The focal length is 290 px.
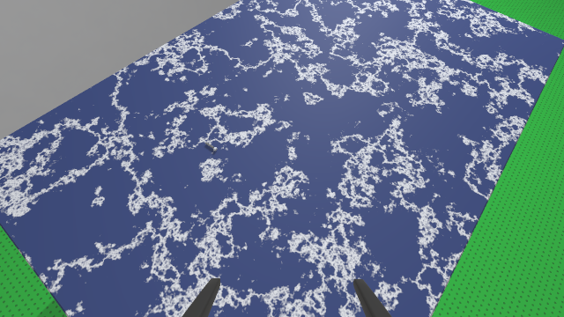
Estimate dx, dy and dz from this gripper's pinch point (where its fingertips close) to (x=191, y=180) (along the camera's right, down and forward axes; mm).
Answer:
(-117, -45, 195)

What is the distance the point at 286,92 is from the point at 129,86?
0.242 meters

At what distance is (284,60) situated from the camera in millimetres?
490

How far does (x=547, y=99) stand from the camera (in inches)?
70.42

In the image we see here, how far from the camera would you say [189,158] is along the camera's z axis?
0.383 meters

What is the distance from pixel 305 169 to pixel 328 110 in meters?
0.110

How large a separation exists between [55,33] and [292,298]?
72.0 cm

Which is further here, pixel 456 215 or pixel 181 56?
pixel 181 56

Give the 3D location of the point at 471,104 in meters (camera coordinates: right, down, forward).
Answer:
(0.299, -0.085, 0.457)

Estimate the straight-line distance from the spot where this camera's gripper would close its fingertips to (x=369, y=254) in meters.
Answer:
0.188

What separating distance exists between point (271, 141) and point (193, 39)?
25.5 cm

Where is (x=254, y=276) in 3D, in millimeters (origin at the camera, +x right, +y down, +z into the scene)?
(-30, 127, 311)

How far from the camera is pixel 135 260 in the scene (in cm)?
31.5

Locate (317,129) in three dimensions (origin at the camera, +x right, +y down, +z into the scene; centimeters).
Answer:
(5.1, -4.3, 41.8)

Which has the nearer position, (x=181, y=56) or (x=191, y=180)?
(x=191, y=180)

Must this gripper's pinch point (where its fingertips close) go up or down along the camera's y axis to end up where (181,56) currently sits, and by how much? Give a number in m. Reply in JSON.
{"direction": "up", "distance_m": 0.243}

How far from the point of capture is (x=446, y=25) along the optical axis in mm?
563

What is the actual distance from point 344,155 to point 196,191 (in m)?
0.199

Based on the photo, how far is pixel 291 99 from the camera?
0.445 meters

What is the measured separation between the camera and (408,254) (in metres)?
0.331

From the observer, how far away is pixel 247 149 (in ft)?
1.295

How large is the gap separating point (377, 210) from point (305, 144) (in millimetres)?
127

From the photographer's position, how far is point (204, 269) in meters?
0.313

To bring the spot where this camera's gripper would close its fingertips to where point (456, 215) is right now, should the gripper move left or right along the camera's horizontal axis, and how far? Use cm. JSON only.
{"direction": "right", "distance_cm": 21.3}

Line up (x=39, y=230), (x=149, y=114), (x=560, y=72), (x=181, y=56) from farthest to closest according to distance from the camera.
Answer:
(x=560, y=72), (x=181, y=56), (x=149, y=114), (x=39, y=230)

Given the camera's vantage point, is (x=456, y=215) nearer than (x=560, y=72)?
Yes

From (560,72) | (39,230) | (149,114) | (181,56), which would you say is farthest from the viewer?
(560,72)
